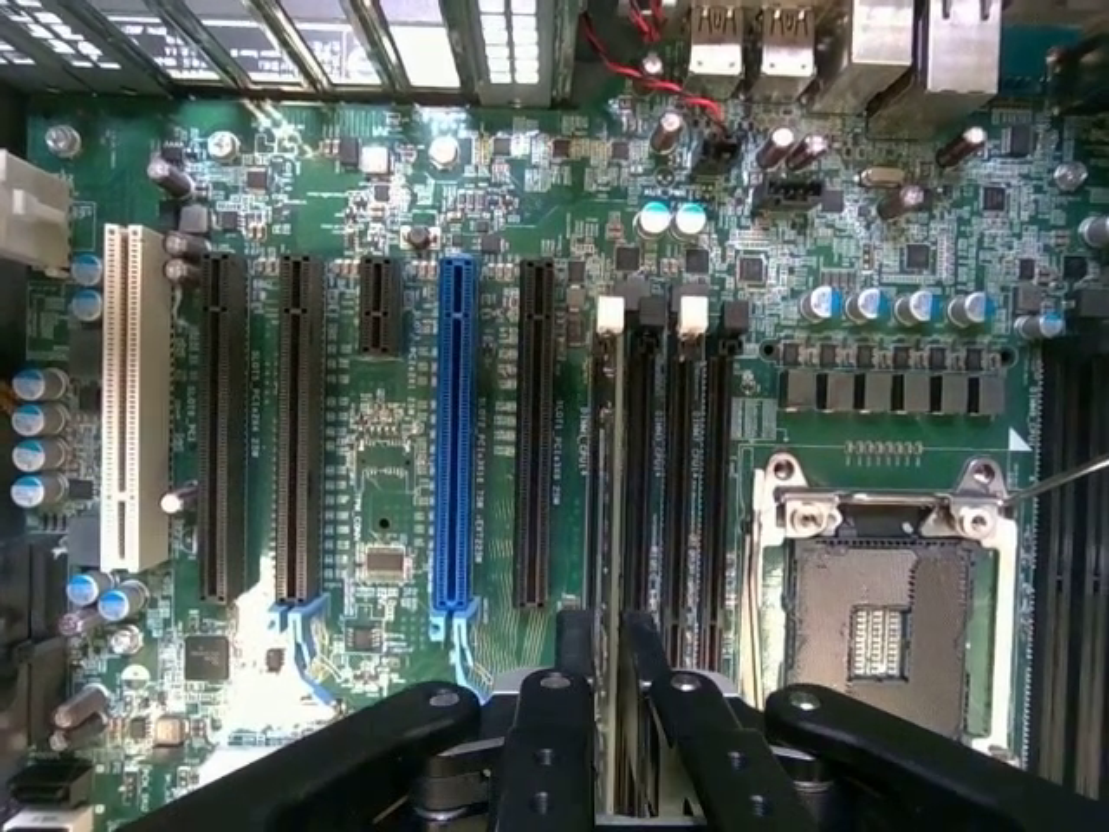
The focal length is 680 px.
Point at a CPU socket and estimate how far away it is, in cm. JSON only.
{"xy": [893, 609], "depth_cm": 18.5}
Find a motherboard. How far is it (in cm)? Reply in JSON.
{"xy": [382, 434], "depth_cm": 18.3}
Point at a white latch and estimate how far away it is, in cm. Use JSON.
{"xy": [609, 314], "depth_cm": 16.6}
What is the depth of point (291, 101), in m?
0.180
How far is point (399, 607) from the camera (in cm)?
18.4
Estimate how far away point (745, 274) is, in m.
0.184
